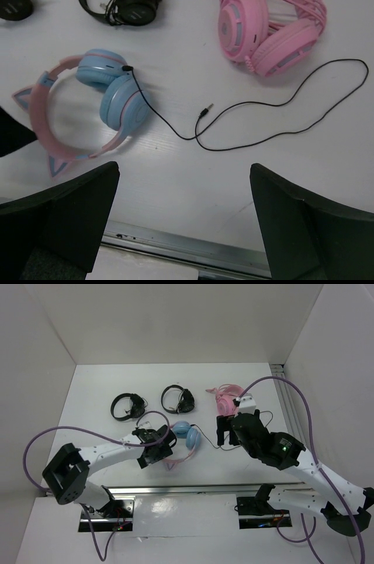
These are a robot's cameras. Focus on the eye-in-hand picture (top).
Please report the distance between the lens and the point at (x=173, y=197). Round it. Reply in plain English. The scene depth at the point at (x=173, y=197) is 0.39 meters.
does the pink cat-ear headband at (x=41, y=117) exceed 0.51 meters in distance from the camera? No
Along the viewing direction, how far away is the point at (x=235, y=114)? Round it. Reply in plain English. The camera is separated from the point at (x=235, y=114) by 0.40 meters.
